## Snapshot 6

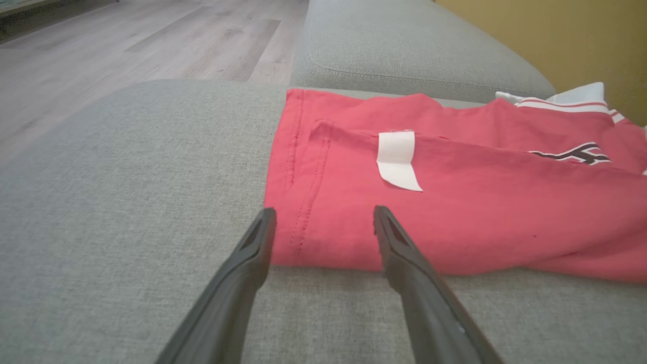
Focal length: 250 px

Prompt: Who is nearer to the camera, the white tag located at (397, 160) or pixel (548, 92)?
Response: The white tag located at (397, 160).

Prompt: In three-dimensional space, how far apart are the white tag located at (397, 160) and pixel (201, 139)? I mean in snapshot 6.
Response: 15.7cm.

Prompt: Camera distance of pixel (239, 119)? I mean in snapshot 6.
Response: 22.7cm.

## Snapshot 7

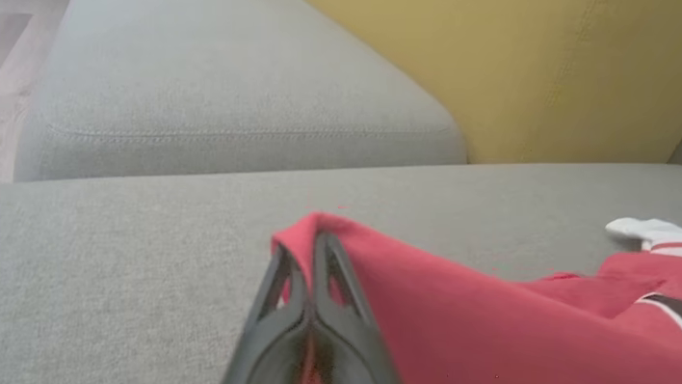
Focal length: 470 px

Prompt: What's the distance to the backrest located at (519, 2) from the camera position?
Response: 62.4cm.

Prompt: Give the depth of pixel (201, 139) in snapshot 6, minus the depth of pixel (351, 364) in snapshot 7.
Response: 13.1cm.

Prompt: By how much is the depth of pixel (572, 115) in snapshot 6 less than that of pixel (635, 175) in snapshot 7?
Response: 27.2cm.

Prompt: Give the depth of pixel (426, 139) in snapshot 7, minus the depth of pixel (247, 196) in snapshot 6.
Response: 46.6cm.

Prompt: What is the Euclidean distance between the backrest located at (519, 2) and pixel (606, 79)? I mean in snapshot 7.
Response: 14.5cm.

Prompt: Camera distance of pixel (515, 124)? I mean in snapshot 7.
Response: 65.0cm.

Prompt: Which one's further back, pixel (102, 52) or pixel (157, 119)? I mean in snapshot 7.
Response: Pixel (102, 52).

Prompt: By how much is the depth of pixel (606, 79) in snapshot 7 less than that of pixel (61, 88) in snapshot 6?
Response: 36.9cm.

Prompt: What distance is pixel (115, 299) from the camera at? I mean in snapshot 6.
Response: 11.3cm.

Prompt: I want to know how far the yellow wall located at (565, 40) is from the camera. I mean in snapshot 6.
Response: 51.7cm.

